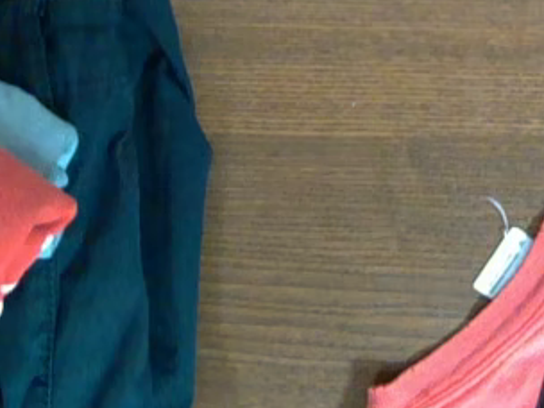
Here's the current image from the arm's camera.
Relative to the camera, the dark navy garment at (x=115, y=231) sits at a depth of 233 millimetres.
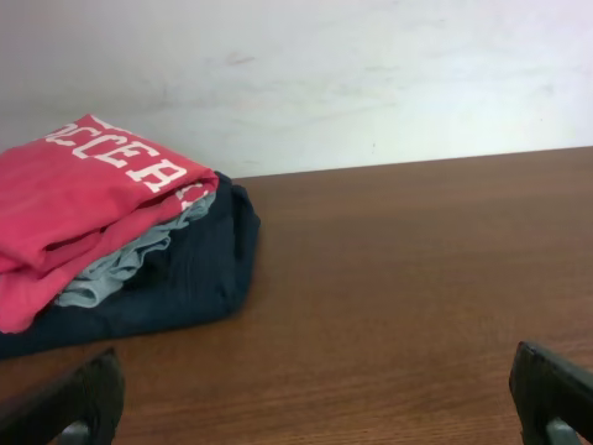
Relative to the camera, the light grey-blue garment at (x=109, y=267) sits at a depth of 335 millimetres.
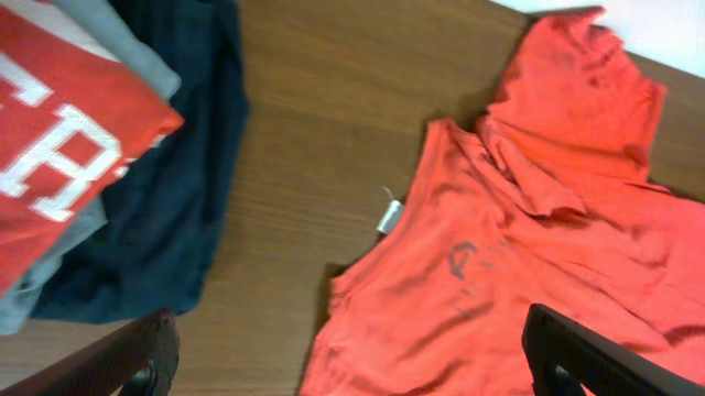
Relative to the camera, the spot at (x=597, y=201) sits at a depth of 384 millimetres.
